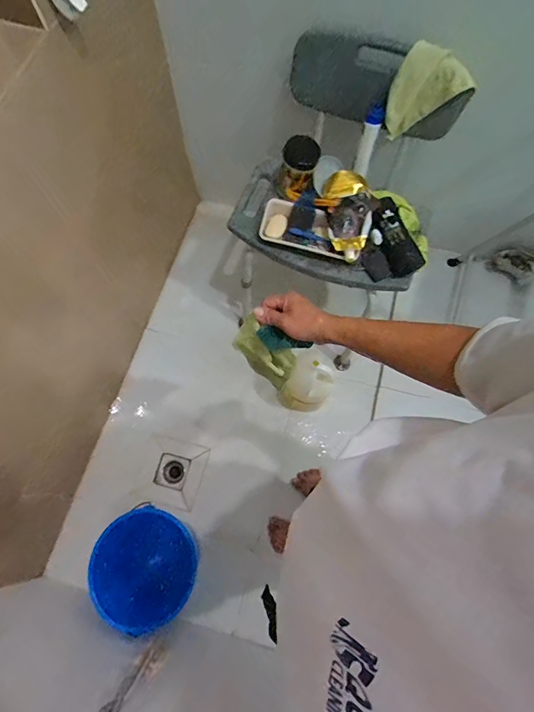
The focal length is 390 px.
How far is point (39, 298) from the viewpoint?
1243 millimetres

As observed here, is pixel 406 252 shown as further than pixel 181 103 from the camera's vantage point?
No

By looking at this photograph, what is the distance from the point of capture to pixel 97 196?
1.280m

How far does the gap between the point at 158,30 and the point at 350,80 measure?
568 millimetres

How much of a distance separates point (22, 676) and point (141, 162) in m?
1.527

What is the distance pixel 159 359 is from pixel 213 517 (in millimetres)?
561

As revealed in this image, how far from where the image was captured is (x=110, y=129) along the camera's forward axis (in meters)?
1.226

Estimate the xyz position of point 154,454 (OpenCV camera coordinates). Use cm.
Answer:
(-37.9, 33.0, 132.6)

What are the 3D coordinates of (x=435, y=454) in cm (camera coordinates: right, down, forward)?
(12.4, 7.2, 29.0)

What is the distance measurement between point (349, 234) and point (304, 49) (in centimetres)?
46.0

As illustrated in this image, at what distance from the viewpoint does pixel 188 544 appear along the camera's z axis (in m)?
1.029

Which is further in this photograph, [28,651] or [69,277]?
[69,277]

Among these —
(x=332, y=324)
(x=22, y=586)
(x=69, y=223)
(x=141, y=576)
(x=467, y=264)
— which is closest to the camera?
(x=332, y=324)

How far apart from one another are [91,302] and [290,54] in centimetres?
94.9

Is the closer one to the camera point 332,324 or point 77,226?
point 332,324

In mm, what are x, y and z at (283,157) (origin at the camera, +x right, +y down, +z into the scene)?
(42, -506, 1005)

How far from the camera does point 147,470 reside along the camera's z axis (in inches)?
51.79

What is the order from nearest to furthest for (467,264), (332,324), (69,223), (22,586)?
(332,324) → (22,586) → (69,223) → (467,264)

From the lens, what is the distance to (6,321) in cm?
119.1

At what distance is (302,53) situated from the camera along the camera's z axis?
98.6cm

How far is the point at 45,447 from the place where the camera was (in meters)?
1.217

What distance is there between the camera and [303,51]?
97.9cm

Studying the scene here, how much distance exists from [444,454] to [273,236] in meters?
0.865
